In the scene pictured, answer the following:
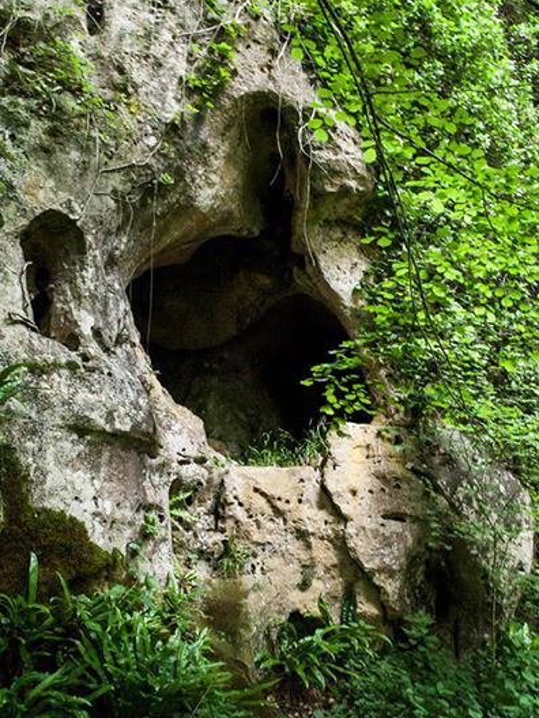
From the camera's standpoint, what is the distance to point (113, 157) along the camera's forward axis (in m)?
5.20

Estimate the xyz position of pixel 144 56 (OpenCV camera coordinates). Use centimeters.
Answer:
(-116, -281, 561)

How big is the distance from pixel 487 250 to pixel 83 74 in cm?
384

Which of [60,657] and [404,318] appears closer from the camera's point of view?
[60,657]

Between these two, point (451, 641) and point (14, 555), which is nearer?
point (14, 555)

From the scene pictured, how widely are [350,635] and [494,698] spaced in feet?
3.99

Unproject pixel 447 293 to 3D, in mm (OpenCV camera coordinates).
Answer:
(1876, -698, 6435)

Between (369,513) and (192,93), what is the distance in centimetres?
441

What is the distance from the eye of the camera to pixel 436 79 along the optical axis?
7.81 metres

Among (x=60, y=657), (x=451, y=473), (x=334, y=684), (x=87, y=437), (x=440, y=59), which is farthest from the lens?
(x=440, y=59)

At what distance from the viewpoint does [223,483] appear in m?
5.74

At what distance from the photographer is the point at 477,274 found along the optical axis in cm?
544

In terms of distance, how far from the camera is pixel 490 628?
5.90 m

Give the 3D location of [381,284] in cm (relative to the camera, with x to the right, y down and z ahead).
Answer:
(114, -76, 619)

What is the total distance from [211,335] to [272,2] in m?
4.20

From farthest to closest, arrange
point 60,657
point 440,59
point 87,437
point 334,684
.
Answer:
point 440,59 > point 334,684 > point 87,437 > point 60,657

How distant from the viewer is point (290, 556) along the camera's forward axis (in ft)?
18.4

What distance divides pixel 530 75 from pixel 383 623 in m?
8.11

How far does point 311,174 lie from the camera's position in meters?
6.83

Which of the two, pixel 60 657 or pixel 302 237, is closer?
pixel 60 657

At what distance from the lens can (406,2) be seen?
7.80 m

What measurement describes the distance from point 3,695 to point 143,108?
4.69 meters

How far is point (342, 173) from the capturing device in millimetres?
6878
